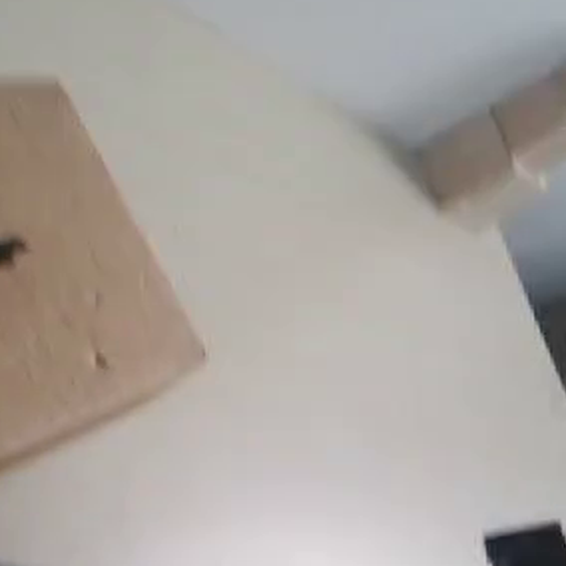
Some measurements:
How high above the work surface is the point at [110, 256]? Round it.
Its height is 4 inches.
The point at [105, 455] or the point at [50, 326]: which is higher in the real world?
The point at [50, 326] is higher.
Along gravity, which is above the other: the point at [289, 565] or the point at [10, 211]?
The point at [10, 211] is higher.
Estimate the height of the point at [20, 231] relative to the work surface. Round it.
Its height is 4 inches.
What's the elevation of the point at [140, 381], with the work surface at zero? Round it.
It's 4 inches up.
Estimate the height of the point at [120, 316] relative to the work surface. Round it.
Its height is 4 inches.
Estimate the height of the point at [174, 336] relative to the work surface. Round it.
Its height is 4 inches.
